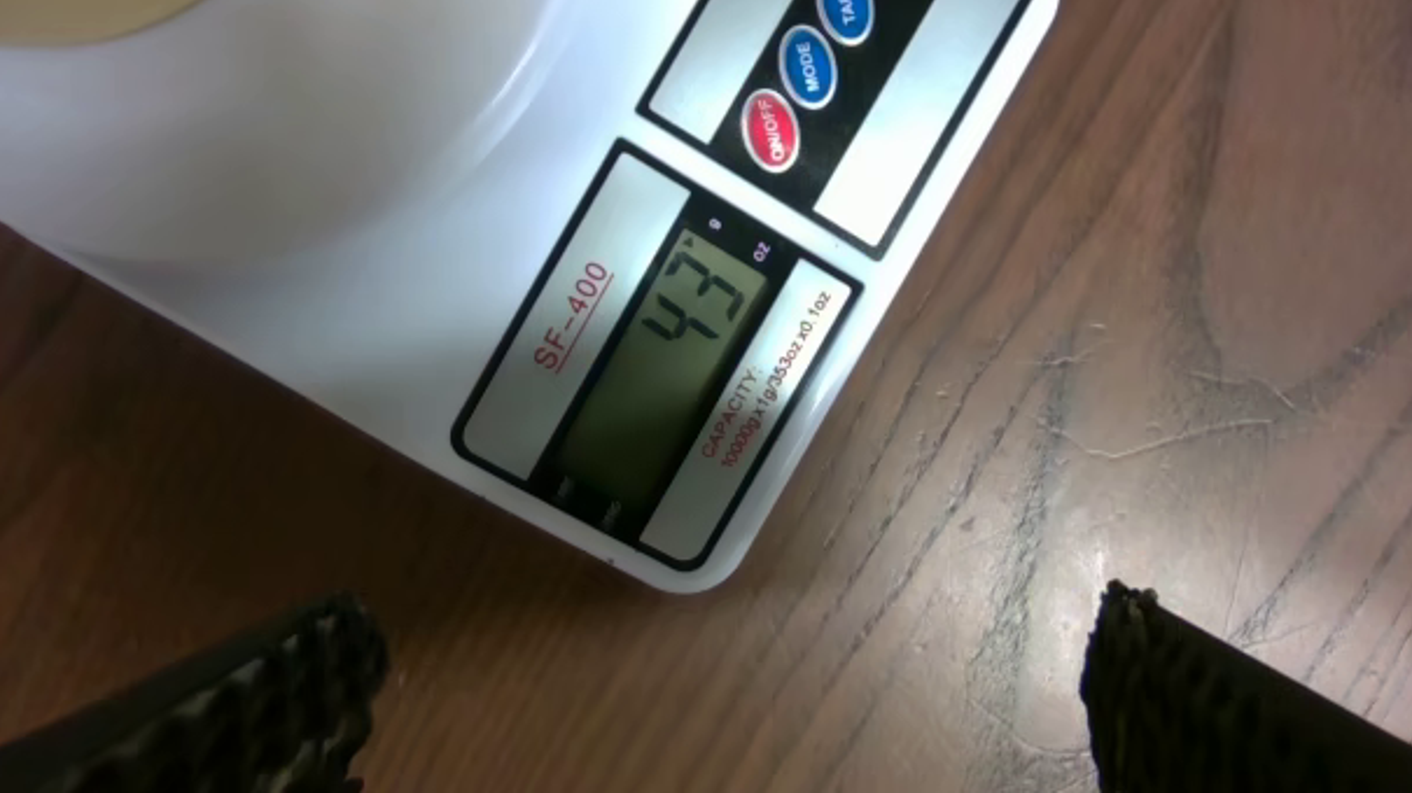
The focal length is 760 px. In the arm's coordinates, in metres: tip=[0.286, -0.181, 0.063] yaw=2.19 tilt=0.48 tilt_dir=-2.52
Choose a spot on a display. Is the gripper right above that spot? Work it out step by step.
Display: at (624, 451)
Where the gripper would land: (735, 549)
Offset right in the picture ≈ -0.023 m
Offset up in the picture ≈ 0.020 m
Picture right, in the arm's axes = (cos(yaw), sin(yaw)) = (cos(2.19), sin(2.19)) = (-0.580, 0.814)
Picture up, in the arm's axes = (-sin(yaw), cos(yaw)) = (-0.814, -0.580)
Move = offset right · picture right + offset up · picture up = -0.023 · (-0.580, 0.814) + 0.020 · (-0.814, -0.580) = (-0.003, -0.030) m
Target = tip + move = (0.286, -0.181) + (-0.003, -0.030) = (0.283, -0.211) m
Distance to move = √((-0.003)² + (-0.030)²) = 0.030 m
Lined up (within 0.02 m)? 0.030 ≥ 0.02, so no
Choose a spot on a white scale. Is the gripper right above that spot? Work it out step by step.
White scale: at (530, 190)
Where the gripper would land: (735, 549)
Offset right in the picture ≈ -0.039 m
Offset up in the picture ≈ 0.069 m
Picture right, in the arm's axes = (cos(yaw), sin(yaw)) = (cos(2.19), sin(2.19)) = (-0.580, 0.814)
Picture up, in the arm's axes = (-sin(yaw), cos(yaw)) = (-0.814, -0.580)
Move = offset right · picture right + offset up · picture up = -0.039 · (-0.580, 0.814) + 0.069 · (-0.814, -0.580) = (-0.034, -0.072) m
Target = tip + move = (0.286, -0.181) + (-0.034, -0.072) = (0.252, -0.253) m
Distance to move = √((-0.034)² + (-0.072)²) = 0.080 m
Lined up (within 0.02 m)? 0.080 ≥ 0.02, so no
